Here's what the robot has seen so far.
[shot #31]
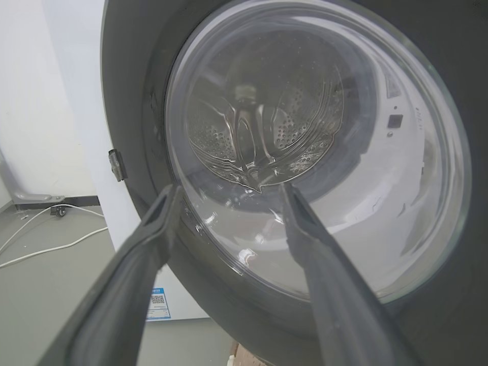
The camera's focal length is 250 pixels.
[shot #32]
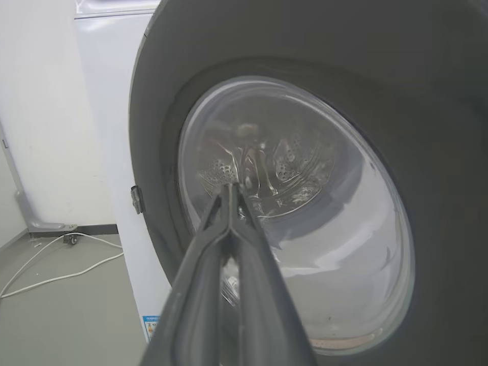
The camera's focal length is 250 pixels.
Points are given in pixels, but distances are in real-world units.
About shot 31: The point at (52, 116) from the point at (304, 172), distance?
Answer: approx. 0.954 m
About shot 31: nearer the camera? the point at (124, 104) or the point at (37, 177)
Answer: the point at (124, 104)
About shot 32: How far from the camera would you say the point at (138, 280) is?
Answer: approx. 0.512 m
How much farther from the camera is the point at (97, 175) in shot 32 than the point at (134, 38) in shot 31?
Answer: 0.744 m
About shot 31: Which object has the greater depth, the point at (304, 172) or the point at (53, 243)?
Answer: the point at (53, 243)
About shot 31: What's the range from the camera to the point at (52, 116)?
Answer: approx. 0.889 m
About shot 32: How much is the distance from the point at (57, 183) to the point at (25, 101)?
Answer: approx. 0.344 m
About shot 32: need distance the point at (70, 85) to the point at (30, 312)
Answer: approx. 0.777 m
